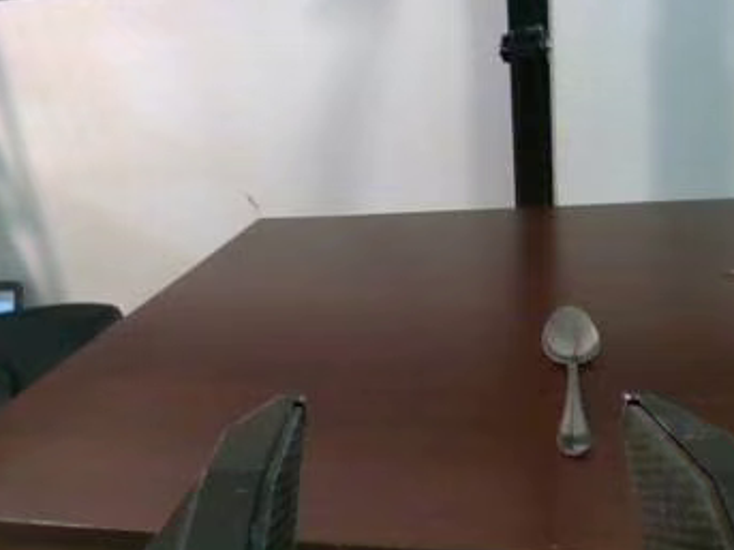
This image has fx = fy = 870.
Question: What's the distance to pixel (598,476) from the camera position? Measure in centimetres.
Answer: Close to 43.5 centimetres.

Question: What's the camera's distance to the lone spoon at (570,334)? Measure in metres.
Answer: Looks like 0.579 metres.

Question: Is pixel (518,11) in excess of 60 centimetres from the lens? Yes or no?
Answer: yes

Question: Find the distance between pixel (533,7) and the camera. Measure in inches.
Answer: Estimated at 41.1 inches.

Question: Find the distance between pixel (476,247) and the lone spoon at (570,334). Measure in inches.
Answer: Straight line: 11.7 inches.

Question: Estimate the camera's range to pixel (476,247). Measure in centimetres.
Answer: Pixel (476,247) sits about 86.8 centimetres away.

